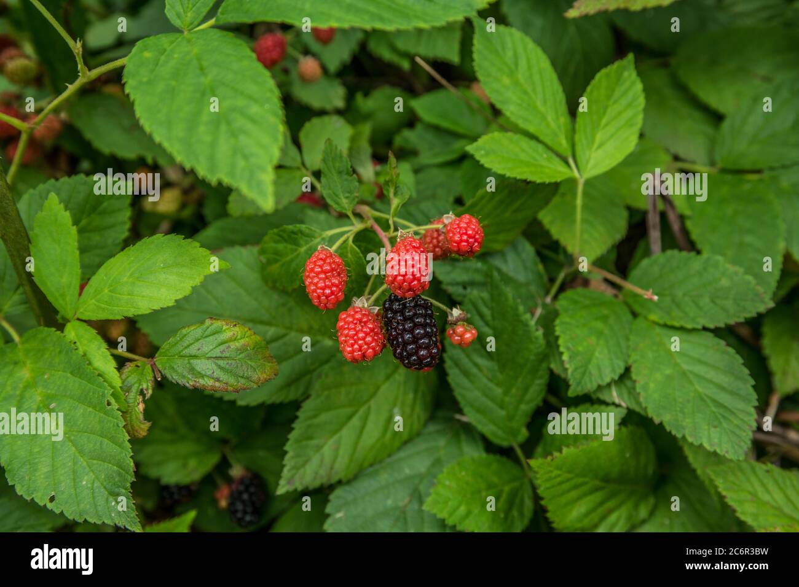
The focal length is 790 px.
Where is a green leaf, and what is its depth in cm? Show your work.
Position in the image: (262, 319)
Edge pixels: (192, 292), (342, 361)
Span in pixels = √((342 − 192)² + (361 − 292)²) = 165 px
Actual span ≈ 5.9 cm
Depth = focal length × actual span / span in pixels = 790 × 5.9 / 165 = 28.2 cm
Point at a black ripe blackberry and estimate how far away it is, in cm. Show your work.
Position in the image: (412, 331)
Edge pixels: (398, 295), (426, 369)
Span in pixels = √((426 − 398)² + (369 − 295)²) = 79 px
Actual span ≈ 2.3 cm
Depth = focal length × actual span / span in pixels = 790 × 2.3 / 79 = 23.0 cm
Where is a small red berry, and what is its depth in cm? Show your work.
Position in the image: (407, 268)
Edge pixels: (407, 297), (409, 236)
Span in pixels = √((409 − 407)² + (297 − 236)²) = 61 px
Actual span ≈ 1.7 cm
Depth = focal length × actual span / span in pixels = 790 × 1.7 / 61 = 22.0 cm
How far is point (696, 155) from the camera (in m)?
0.334
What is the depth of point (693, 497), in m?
0.290
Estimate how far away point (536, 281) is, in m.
0.299
